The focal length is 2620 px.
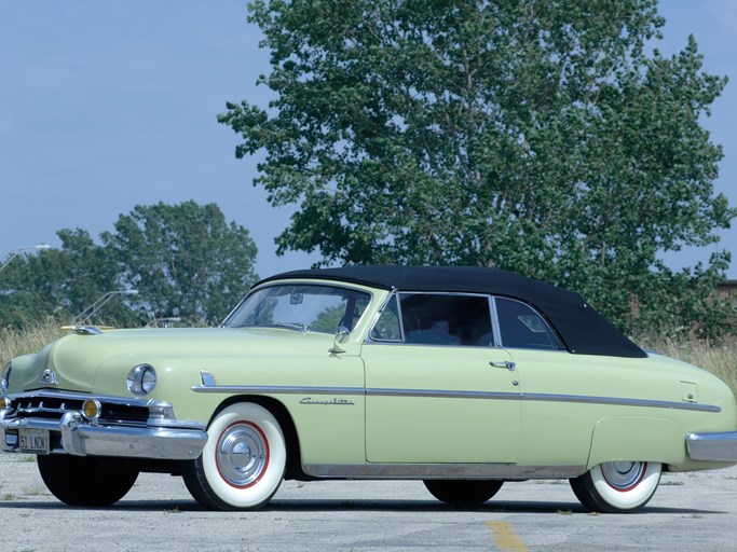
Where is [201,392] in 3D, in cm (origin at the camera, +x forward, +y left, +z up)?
(1675, 107, -75)

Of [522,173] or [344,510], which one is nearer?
[344,510]

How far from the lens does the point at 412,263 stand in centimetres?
7824

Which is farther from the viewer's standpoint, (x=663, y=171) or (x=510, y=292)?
(x=663, y=171)

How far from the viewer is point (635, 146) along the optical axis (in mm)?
78560

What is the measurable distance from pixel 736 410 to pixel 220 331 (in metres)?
4.55

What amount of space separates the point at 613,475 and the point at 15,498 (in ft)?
14.9

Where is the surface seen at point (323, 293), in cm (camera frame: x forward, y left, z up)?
(1910, 33, -13)

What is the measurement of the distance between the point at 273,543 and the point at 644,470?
257 inches

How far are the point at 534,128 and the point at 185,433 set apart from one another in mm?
61774

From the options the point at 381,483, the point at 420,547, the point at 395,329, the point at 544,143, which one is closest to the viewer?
the point at 420,547

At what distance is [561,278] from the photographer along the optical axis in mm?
77126

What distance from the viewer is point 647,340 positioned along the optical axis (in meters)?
50.6

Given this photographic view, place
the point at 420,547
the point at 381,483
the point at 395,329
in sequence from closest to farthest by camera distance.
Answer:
1. the point at 420,547
2. the point at 395,329
3. the point at 381,483

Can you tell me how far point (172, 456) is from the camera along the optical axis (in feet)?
53.8

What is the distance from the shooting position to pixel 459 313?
62.3 ft

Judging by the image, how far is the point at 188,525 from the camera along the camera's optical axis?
15.4 m

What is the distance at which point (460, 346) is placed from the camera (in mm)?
18764

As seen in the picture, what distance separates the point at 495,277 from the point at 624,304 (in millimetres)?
59040

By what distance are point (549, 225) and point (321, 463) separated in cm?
6124

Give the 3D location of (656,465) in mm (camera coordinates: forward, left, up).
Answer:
(20011, -2199, -1445)

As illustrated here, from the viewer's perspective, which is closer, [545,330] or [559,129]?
[545,330]

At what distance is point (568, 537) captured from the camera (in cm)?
1525
